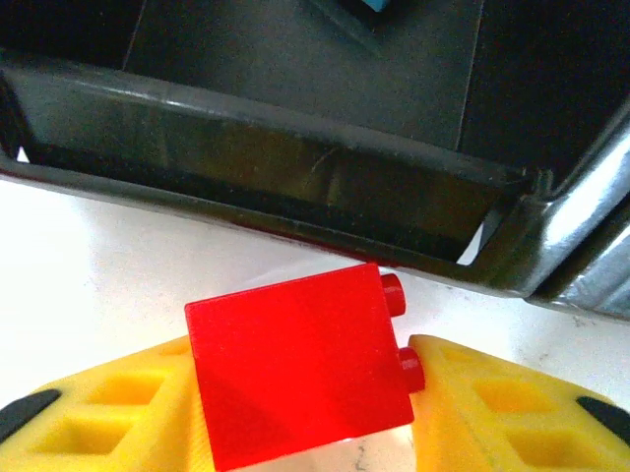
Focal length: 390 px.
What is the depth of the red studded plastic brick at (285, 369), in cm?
7.3
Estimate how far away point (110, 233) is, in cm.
10.6
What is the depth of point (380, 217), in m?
0.073
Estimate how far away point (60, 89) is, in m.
0.066
